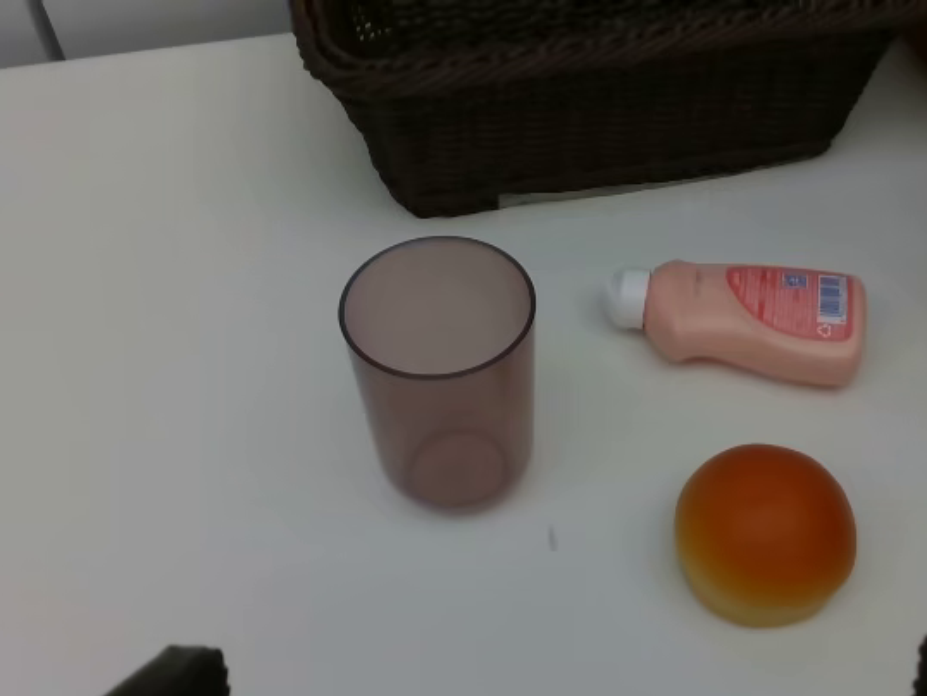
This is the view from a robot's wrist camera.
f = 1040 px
Relative to the dark basket near column 479, row 102, is the pink bottle on the left or the right in the image?
a) left b) right

b

So in this shot, is the pink bottle right or left of the mauve cup?
a) right b) left

a

To get to the dark basket near column 479, row 102, what vertical direction in the photo does the mauve cup need to move in?
a) up b) down

a

For reaching the dark basket near column 479, row 102, does the pink bottle go up or down in the picture?
a) down b) up

b

